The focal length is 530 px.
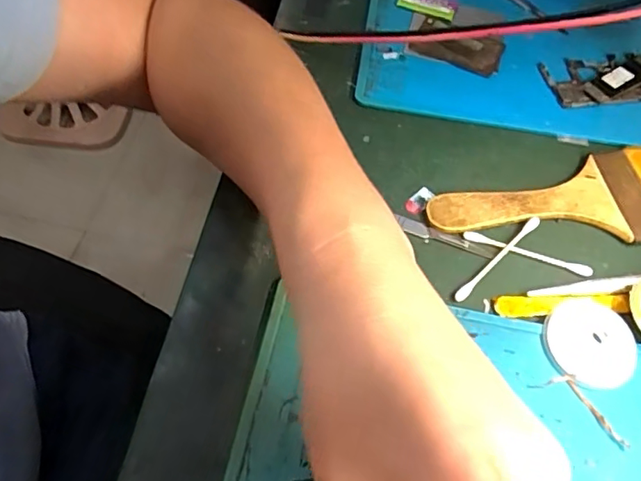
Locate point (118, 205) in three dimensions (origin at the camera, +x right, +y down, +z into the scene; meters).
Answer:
(-0.450, -0.078, 1.189)

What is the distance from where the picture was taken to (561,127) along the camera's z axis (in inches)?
13.49

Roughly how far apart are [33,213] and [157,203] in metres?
0.251

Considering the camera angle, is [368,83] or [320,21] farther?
[320,21]

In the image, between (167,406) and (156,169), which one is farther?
(156,169)

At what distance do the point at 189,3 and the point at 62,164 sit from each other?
1.084m

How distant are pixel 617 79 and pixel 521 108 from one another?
0.074 metres

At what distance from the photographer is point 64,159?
124.2cm

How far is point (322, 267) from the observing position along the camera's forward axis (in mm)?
172

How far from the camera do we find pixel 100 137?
4.221 feet

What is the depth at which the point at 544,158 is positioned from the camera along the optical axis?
329 millimetres

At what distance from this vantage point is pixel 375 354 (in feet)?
0.496

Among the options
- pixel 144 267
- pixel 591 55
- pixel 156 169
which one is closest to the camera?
pixel 591 55

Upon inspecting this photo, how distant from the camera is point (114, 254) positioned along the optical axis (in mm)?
1120

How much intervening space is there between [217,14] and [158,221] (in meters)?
0.947

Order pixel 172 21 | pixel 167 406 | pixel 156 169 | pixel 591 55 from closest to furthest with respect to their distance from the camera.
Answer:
pixel 167 406, pixel 172 21, pixel 591 55, pixel 156 169

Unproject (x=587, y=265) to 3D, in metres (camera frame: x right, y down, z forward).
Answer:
(0.146, 0.014, 0.286)

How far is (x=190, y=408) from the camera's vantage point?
241 mm

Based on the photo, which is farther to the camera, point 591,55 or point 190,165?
point 190,165

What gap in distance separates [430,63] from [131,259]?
0.908 m

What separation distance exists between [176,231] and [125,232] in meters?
0.106

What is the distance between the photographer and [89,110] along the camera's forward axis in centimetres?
127.5

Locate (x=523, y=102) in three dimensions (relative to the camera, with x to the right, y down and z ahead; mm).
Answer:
(135, -92, 350)
